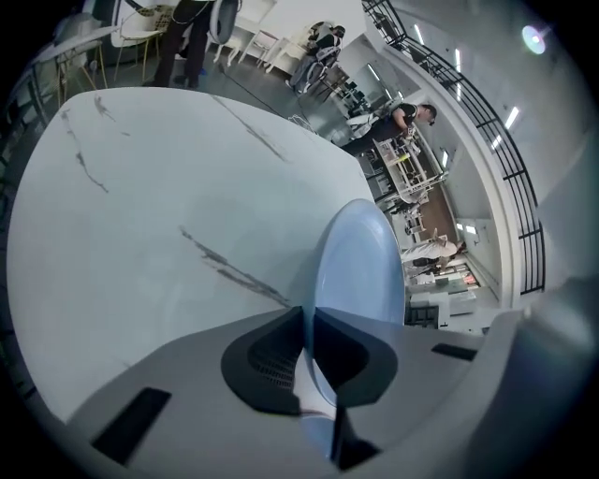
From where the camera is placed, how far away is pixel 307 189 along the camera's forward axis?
0.731 ft

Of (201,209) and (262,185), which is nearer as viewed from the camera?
(201,209)

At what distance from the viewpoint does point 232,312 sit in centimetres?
11.4

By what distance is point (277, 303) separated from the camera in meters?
0.145

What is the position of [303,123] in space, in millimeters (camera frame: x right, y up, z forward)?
(22, 1736, 1784)

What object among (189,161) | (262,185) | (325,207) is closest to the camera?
(189,161)

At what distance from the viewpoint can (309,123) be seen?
1907 mm

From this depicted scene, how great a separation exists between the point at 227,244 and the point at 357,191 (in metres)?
0.349

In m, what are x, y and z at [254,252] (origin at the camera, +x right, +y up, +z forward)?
(-0.050, -0.014, 0.142)

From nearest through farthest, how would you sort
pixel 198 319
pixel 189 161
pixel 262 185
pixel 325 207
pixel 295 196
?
pixel 198 319 → pixel 189 161 → pixel 262 185 → pixel 295 196 → pixel 325 207

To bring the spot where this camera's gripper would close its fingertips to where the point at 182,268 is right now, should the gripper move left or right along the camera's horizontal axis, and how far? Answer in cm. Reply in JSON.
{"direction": "left", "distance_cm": 10.8}

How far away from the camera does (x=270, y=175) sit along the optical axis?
180 millimetres

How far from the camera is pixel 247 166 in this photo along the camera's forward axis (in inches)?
6.31

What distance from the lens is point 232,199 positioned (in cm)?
13.9

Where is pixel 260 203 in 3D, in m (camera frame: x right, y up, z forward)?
(-0.049, 0.042, 0.161)

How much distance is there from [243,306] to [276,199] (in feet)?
0.427

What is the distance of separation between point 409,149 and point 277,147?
4.275 m

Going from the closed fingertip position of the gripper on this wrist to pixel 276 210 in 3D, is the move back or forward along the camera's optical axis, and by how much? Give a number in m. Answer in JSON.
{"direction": "forward", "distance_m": 0.064}

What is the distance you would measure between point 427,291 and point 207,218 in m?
5.033

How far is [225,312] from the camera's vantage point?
0.358ft

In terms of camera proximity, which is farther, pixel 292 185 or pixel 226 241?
pixel 292 185

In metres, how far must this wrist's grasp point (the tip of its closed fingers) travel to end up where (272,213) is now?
0.112

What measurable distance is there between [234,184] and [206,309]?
12.9cm

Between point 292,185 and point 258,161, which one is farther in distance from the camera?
point 292,185

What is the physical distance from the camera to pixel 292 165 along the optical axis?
0.705 ft

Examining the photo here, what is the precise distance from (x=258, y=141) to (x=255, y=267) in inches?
7.05

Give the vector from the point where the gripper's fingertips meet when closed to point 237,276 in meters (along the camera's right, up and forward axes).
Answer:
(-0.070, 0.018, 0.015)
